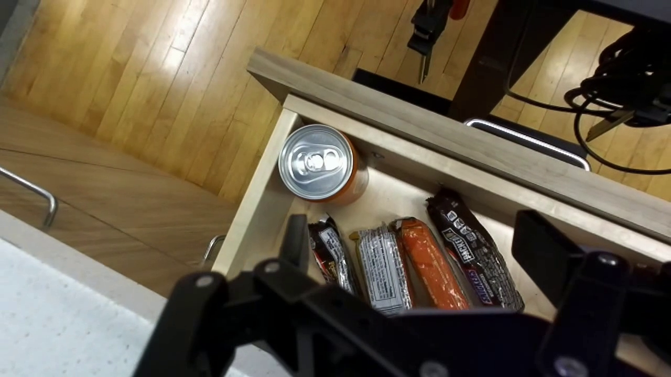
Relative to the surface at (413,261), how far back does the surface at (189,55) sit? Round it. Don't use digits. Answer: eighty-eight centimetres
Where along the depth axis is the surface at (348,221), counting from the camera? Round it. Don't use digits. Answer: thirty-seven centimetres
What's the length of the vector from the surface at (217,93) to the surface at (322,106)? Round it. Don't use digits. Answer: ninety-eight centimetres
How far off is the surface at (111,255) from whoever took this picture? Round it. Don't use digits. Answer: thirty-seven centimetres
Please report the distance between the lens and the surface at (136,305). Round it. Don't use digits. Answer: twenty-four centimetres
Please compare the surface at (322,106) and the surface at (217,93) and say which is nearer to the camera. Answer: the surface at (322,106)
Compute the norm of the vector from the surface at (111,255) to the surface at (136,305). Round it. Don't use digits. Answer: sixteen centimetres
